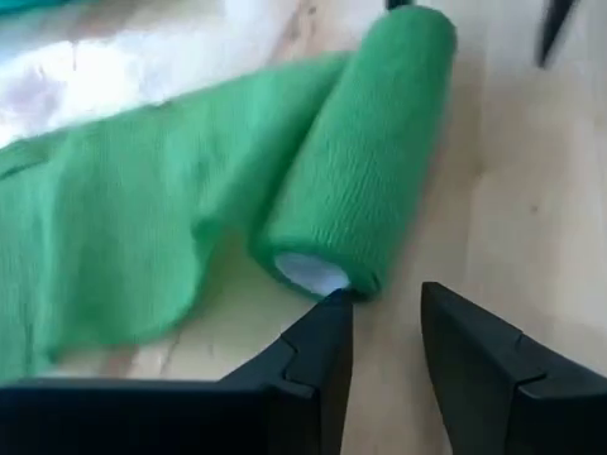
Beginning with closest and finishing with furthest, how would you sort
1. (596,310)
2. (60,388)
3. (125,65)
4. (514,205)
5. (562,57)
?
(60,388), (596,310), (514,205), (562,57), (125,65)

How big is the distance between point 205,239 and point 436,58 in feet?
0.323

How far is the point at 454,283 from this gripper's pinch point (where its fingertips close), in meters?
0.032

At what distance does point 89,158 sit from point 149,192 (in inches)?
1.17

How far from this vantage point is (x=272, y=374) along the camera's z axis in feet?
0.200

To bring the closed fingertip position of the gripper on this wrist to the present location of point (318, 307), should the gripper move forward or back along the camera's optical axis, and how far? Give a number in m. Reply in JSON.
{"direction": "back", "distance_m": 0.019}

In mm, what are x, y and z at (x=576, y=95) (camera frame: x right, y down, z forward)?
(113, -55, 159)

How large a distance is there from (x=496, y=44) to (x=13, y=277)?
21.4 cm

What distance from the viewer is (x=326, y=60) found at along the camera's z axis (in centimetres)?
15.5

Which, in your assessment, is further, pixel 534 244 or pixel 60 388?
pixel 534 244

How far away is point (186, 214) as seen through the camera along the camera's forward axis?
0.491 feet

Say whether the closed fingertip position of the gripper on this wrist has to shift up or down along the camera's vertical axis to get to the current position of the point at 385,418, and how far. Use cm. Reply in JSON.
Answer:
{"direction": "down", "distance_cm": 3.2}

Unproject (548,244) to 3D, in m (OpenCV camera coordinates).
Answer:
(0.081, 0.006, 0.127)

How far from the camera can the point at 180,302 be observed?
0.439 feet

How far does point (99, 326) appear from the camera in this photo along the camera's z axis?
0.134 meters

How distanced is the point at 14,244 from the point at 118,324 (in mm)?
55

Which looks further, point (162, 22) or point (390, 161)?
point (162, 22)

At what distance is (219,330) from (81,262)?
2.21 inches

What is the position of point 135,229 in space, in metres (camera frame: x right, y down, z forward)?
(-0.059, 0.001, 0.153)

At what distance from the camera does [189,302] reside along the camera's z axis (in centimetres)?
13.3

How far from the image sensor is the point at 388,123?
4.70 inches

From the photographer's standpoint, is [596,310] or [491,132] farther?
[491,132]

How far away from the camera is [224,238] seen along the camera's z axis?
5.67 inches

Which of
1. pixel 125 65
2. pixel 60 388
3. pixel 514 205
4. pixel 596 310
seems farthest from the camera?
pixel 125 65

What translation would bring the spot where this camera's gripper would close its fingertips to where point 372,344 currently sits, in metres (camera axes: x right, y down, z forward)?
(-0.001, 0.014, 0.011)

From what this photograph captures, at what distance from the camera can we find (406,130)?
121 millimetres

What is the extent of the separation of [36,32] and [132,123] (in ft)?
0.344
